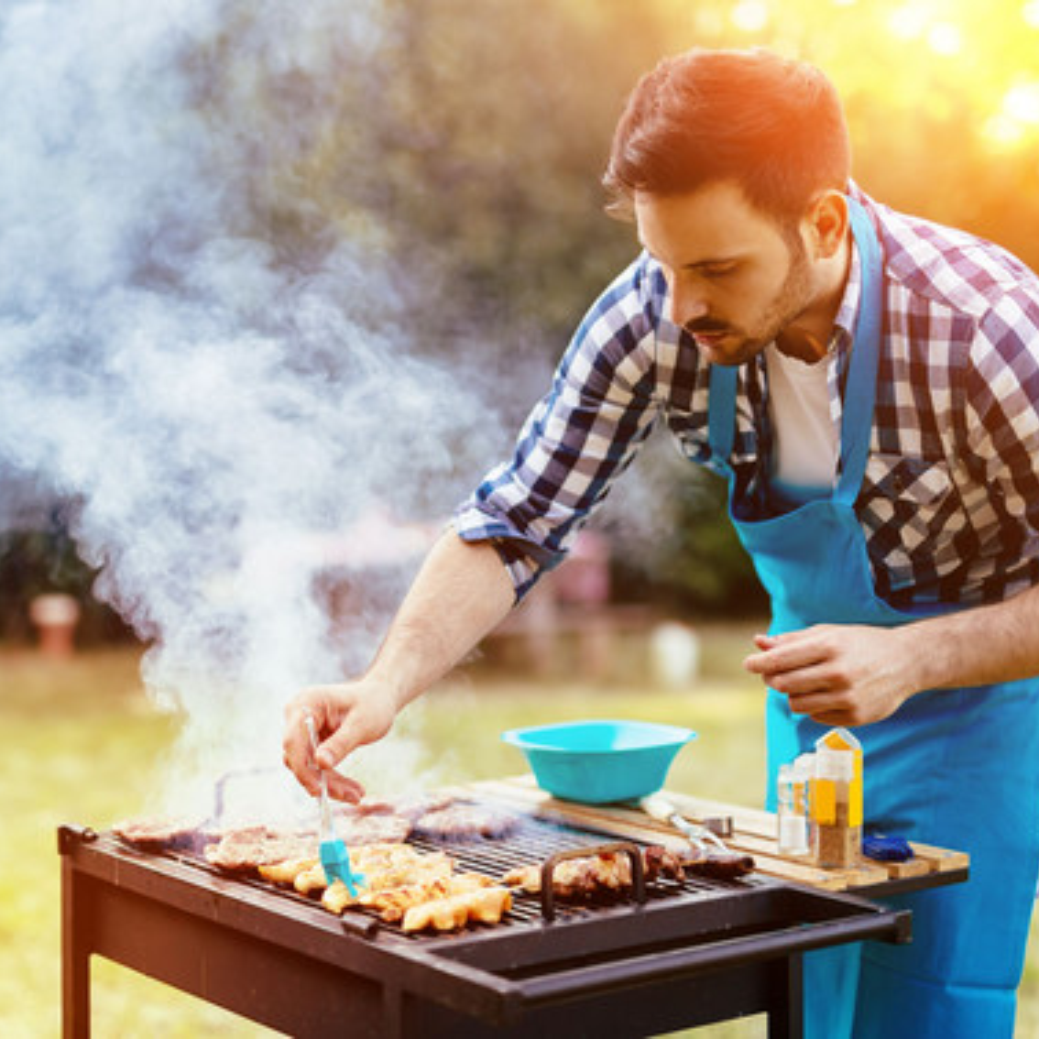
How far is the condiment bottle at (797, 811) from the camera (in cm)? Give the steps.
Opposite edges: (795, 756), (794, 857)
Physical size ≈ 14.9 cm
Size in pixels = √((795 - 794)² + (857 - 756)²) = 101 px
Focal length ≈ 1530 px
Distance = focal length × physical size / size in pixels = 1530 × 14.9 / 101 = 225.7 cm
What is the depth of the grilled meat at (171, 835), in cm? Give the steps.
Opposite edges: (112, 833), (217, 833)
Physical size ≈ 16.4 cm
Size in pixels = 217 - 112 = 105 px
Distance = focal length × physical size / size in pixels = 1530 × 16.4 / 105 = 239.0 cm
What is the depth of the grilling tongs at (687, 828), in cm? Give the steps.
Opposite edges: (648, 796), (727, 855)
Physical size ≈ 15.6 cm
Size in pixels = √((727 - 648)² + (855 - 796)²) = 99 px
Distance = focal length × physical size / size in pixels = 1530 × 15.6 / 99 = 241.1 cm
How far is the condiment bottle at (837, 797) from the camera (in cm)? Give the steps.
Opposite edges: (837, 728), (836, 868)
Physical size ≈ 19.9 cm
Size in pixels = √((837 - 836)² + (868 - 728)²) = 140 px
Distance = focal length × physical size / size in pixels = 1530 × 19.9 / 140 = 217.5 cm
